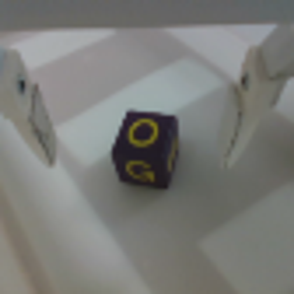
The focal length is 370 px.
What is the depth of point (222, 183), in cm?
25.1
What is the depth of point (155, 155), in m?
0.23
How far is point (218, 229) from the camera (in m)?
0.23
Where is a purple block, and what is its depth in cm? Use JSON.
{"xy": [148, 152], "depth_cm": 23.0}
